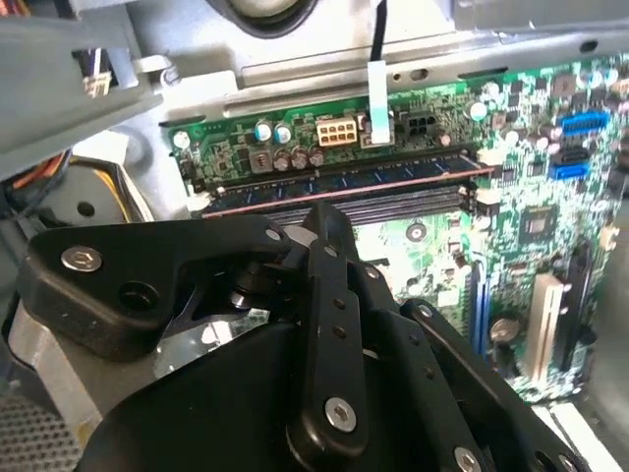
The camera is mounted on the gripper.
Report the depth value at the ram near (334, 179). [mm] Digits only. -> 190
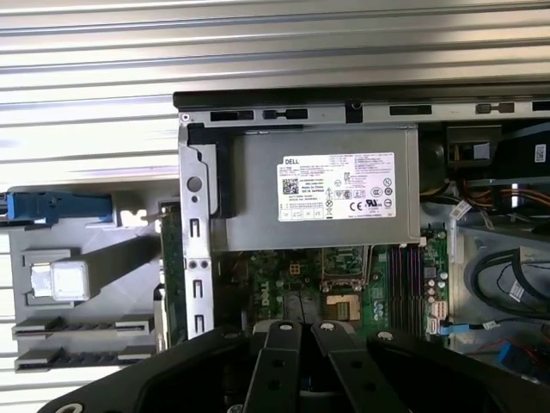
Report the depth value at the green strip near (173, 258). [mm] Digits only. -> 317
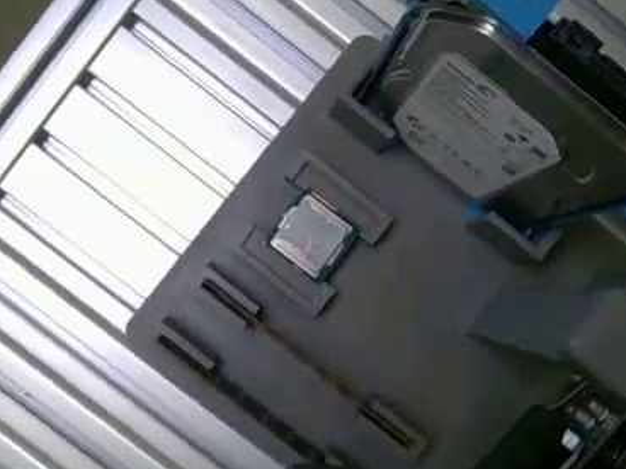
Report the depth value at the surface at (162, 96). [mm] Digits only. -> 363
